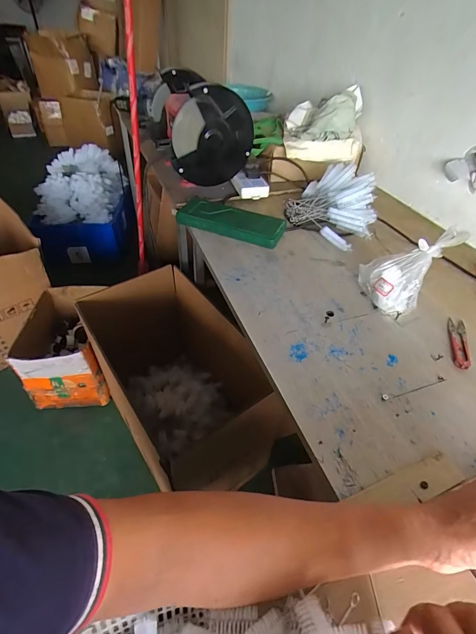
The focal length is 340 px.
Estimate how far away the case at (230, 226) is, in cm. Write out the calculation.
Opposite edges: (180, 208), (283, 235)
Real size ≈ 25.4 cm
Size in the image = √((283 - 180)² + (235 - 208)²) = 106 px
Depth = focal length × real size / size in the image = 340 × 25.4 / 106 = 81.5 cm
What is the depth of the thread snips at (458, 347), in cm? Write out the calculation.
Opposite edges: (450, 317), (459, 368)
Real size ≈ 8.6 cm
Size in the image = √((459 - 450)² + (368 - 317)²) = 52 px
Depth = focal length × real size / size in the image = 340 × 8.6 / 52 = 56.2 cm
